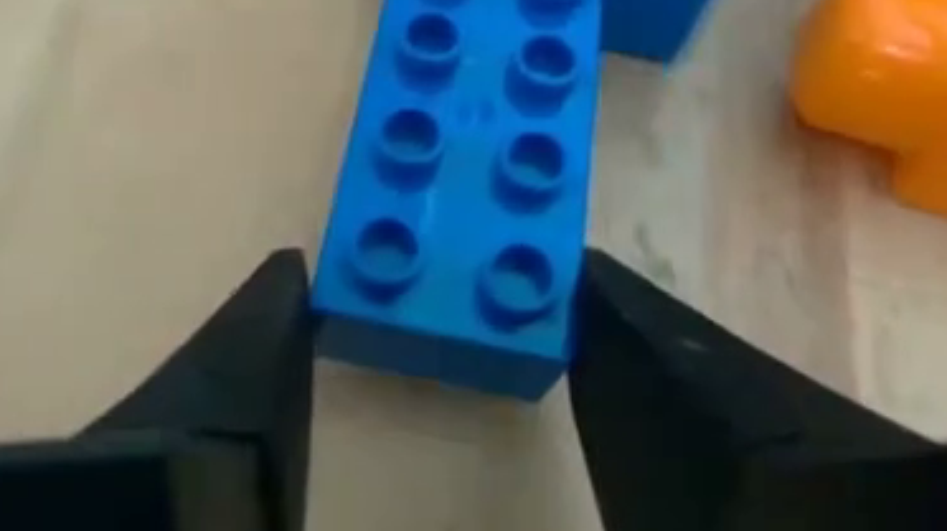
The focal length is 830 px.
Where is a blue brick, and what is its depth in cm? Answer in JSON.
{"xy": [450, 255], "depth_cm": 10.0}
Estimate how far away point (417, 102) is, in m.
0.111
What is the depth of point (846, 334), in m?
0.121
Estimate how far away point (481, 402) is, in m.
0.117
